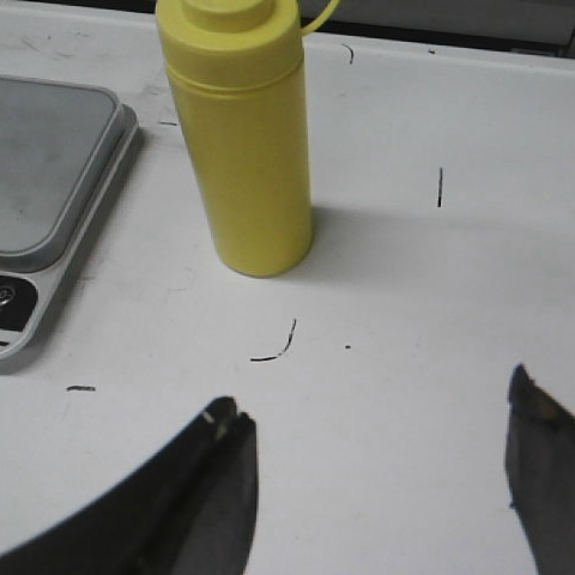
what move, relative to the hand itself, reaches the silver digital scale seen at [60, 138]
left 20.1 centimeters, up 1.8 centimeters and forward 28.7 centimeters
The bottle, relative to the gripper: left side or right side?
left
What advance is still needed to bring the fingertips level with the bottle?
16.2 centimeters
